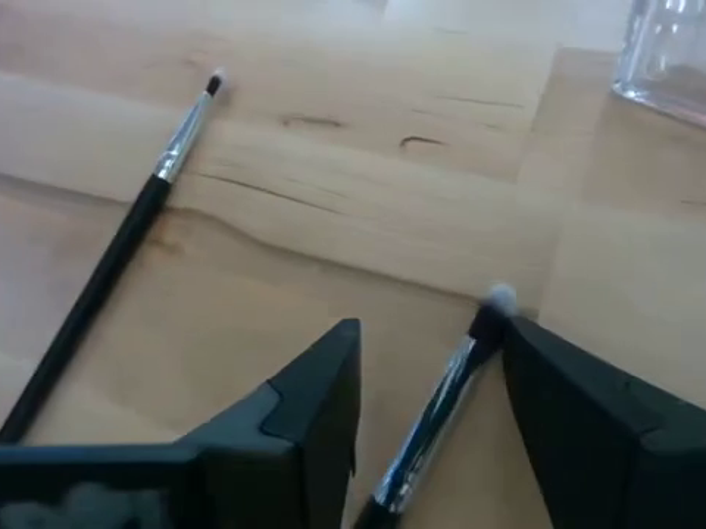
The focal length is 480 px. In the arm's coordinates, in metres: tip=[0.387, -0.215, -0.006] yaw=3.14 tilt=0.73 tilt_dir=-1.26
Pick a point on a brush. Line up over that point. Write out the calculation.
Brush: pixel (441, 404)
Where the gripper would land: (445, 345)
Gap right in the picture ≈ -0.002 m
Gap up in the picture ≈ -0.013 m
Picture right, in the arm's axes = (cos(yaw), sin(yaw)) = (cos(3.14), sin(3.14)) = (-1.000, 0.002)
Picture up, in the arm's axes = (-sin(yaw), cos(yaw)) = (-0.002, -1.000)
Move = gap right × picture right + gap up × picture up = -0.002 × (-1.000, 0.002) + (-0.013) × (-0.002, -1.000) = (0.002, 0.013) m
Target = tip + move = (0.387, -0.215) + (0.002, 0.013) = (0.389, -0.202) m
Distance to move = √(0.002² + 0.013²) = 0.013 m
Lined up already (within 0.02 m)? 0.013 < 0.02, so yes
